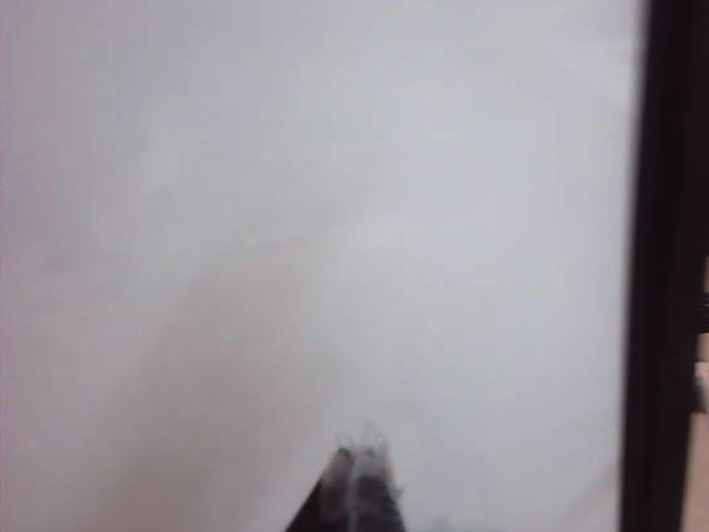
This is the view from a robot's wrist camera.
**Question:** Looking down the gripper's axis, how far ahead of the tips is the whiteboard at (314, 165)?
**Answer:** Roughly 208 mm

**Question:** You're trying to reach the whiteboard. Move left or right?
**Answer:** Left

